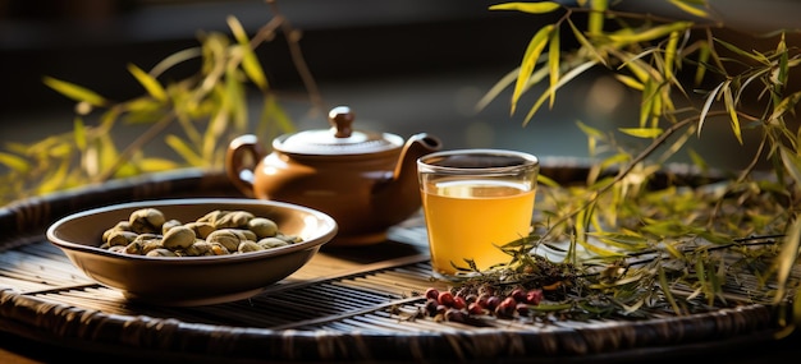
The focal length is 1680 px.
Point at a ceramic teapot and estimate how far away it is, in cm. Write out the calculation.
Pixel: (335, 175)
Endpoints: (225, 160), (417, 185)
Size in the image = sqrt((417 - 225)^2 + (185 - 160)^2) = 194 px
Actual size: about 12.8 cm
Depth = focal length * actual size / size in the image = 1680 * 12.8 / 194 = 110.8 cm
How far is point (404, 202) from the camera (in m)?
1.109
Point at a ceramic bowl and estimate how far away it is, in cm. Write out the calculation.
Pixel: (192, 270)
Endpoints: (51, 242), (333, 236)
Size in the image = sqrt((333 - 51)^2 + (242 - 236)^2) = 282 px
Actual size: about 15.9 cm
Depth = focal length * actual size / size in the image = 1680 * 15.9 / 282 = 94.7 cm
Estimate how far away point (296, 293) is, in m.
0.994
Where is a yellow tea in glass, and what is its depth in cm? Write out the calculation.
Pixel: (476, 204)
Endpoints: (436, 272), (508, 151)
Size in the image = sqrt((508 - 436)^2 + (272 - 151)^2) = 141 px
Actual size: about 8.6 cm
Depth = focal length * actual size / size in the image = 1680 * 8.6 / 141 = 102.5 cm
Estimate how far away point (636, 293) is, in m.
0.955
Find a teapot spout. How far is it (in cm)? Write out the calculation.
Pixel: (404, 182)
Endpoints: (385, 222), (425, 134)
Size in the image = sqrt((425 - 385)^2 + (222 - 134)^2) = 97 px
Actual size: about 6.3 cm
Depth = focal length * actual size / size in the image = 1680 * 6.3 / 97 = 109.1 cm
